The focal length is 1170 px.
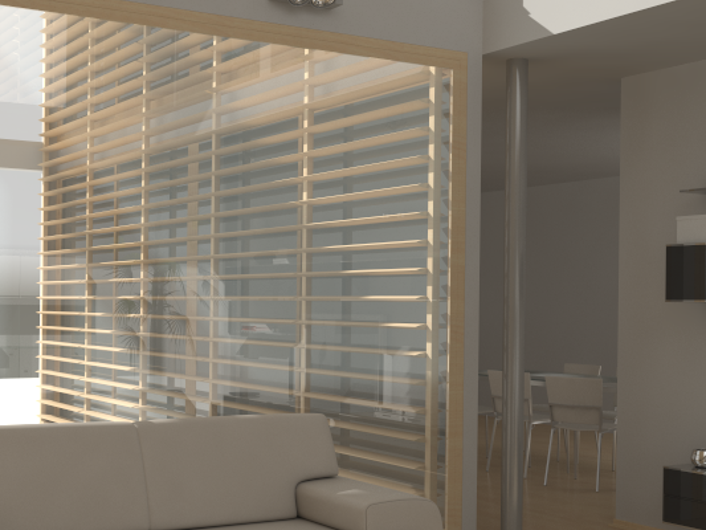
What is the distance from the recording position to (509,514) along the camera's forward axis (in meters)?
6.53

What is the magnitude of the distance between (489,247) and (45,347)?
9.53 metres

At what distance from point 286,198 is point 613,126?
4.02 m

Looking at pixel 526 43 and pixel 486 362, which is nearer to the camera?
pixel 526 43

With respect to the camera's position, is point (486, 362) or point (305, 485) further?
point (486, 362)

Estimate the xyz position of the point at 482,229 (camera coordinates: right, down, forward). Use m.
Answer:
(1.57, -0.42, 14.32)

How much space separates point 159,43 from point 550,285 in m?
8.45

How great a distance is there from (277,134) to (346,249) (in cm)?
69

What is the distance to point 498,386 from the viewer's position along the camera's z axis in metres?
9.28

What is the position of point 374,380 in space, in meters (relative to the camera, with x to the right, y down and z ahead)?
(0.11, 0.61, 6.12)

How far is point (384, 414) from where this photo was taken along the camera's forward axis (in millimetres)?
6147

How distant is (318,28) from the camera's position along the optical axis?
19.6 feet

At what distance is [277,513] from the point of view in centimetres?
472

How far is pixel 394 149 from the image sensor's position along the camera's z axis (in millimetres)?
6217

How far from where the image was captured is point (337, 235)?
602 cm

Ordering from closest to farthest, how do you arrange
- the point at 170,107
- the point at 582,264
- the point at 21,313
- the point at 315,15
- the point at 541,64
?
the point at 21,313 < the point at 170,107 < the point at 315,15 < the point at 541,64 < the point at 582,264

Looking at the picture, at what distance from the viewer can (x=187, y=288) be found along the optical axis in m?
5.56

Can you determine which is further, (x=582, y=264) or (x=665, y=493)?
(x=582, y=264)

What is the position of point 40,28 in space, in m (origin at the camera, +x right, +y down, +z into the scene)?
(-1.39, -1.05, 5.21)

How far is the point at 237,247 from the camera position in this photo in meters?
5.71

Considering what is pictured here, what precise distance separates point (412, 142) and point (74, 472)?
9.06 ft

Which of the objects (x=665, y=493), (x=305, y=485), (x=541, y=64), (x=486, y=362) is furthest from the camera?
(x=486, y=362)

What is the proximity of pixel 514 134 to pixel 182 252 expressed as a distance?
6.93 feet
